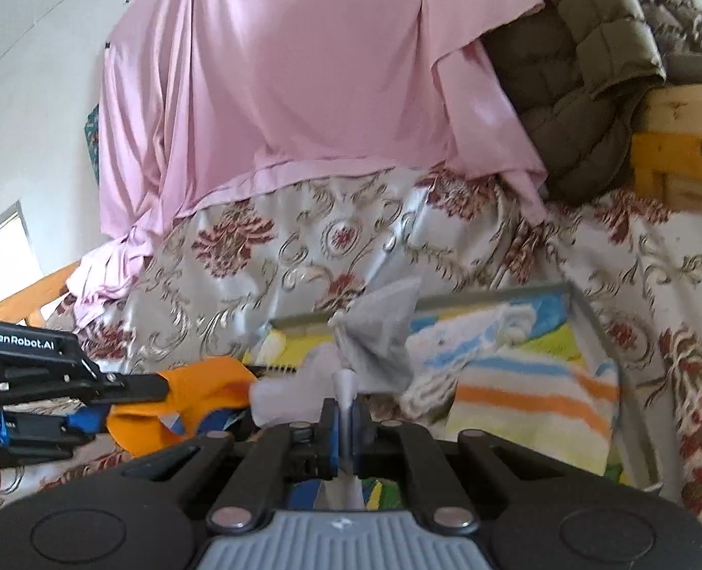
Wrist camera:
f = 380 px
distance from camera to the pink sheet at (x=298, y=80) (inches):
32.4
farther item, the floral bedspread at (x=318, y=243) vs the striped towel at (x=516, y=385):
floral bedspread
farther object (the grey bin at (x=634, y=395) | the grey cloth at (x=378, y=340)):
grey cloth
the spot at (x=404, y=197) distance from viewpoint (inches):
20.4
